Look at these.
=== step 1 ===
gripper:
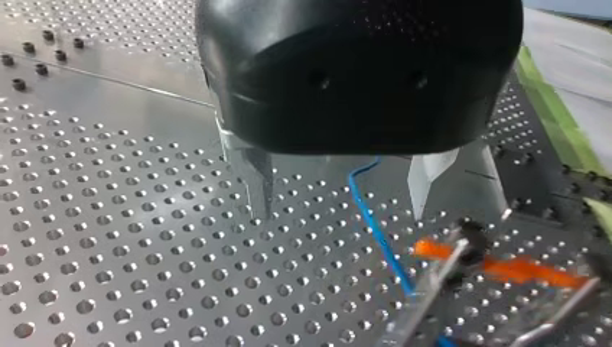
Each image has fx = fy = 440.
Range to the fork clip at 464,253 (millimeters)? About 82 millimetres.
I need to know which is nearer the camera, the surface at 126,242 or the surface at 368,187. The surface at 126,242.
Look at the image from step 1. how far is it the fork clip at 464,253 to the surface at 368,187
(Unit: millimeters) About 278 millimetres.
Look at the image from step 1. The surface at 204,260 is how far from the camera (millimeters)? About 270 millimetres.
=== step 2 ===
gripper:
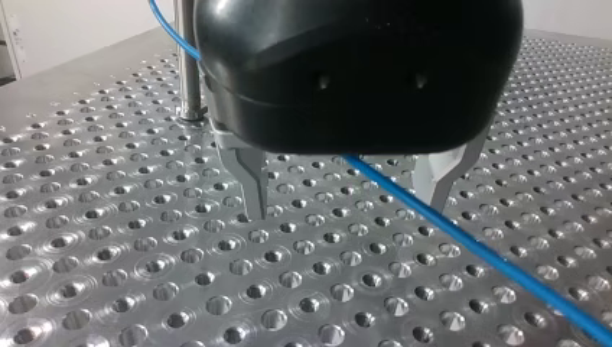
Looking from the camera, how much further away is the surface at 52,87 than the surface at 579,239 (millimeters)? About 93 millimetres.
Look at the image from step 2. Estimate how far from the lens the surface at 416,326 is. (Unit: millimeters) About 153 millimetres.
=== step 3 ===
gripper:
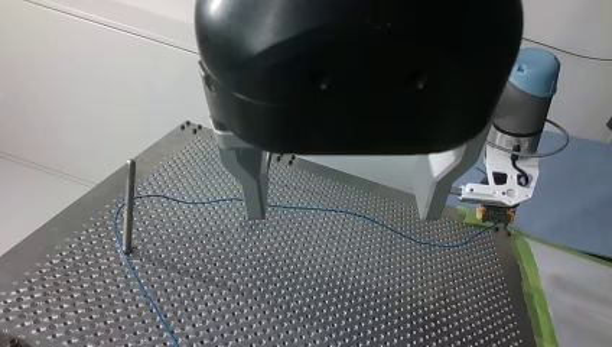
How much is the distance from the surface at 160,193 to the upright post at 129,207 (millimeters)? About 185 millimetres.
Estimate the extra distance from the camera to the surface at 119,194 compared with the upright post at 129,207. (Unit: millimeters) About 150 millimetres.
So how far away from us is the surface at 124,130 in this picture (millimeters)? About 1680 millimetres.
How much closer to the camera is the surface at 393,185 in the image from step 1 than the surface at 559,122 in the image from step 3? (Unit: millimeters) 1178 millimetres.
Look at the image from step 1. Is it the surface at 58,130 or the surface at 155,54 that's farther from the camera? The surface at 155,54.
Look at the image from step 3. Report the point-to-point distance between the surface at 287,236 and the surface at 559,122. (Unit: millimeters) About 1224 millimetres.
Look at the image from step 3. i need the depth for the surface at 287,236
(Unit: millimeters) About 794 millimetres.
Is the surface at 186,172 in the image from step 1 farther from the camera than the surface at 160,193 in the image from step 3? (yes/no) No.
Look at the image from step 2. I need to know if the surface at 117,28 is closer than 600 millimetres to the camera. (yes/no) No.
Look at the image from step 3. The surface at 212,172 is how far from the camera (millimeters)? About 914 millimetres.
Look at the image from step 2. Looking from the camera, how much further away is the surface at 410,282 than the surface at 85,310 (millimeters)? About 25 millimetres.
